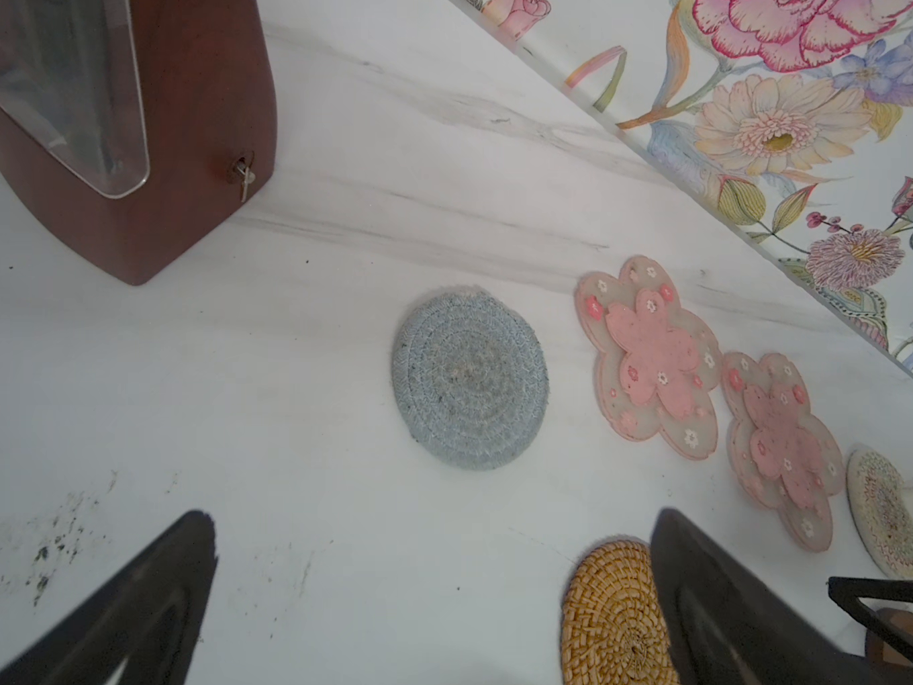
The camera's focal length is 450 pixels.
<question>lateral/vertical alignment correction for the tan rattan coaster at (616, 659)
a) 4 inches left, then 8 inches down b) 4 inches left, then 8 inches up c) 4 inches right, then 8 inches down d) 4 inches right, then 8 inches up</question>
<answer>c)</answer>
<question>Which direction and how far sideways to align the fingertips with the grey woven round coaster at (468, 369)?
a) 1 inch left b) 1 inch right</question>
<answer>b)</answer>
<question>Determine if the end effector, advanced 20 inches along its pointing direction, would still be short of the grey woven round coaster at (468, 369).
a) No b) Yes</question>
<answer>a)</answer>
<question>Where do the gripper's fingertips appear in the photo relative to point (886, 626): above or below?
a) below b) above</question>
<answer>b)</answer>
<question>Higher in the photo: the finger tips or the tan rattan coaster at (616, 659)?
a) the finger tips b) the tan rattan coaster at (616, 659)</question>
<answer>a)</answer>
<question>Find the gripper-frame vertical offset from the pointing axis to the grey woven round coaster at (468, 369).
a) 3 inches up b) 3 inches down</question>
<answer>b)</answer>
